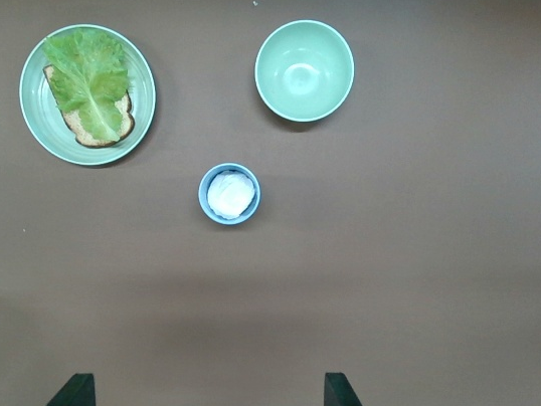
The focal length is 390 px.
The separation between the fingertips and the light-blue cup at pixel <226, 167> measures 15.6 inches.
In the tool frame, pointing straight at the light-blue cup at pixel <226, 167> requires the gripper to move up.
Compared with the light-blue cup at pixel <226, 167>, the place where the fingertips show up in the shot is lower.
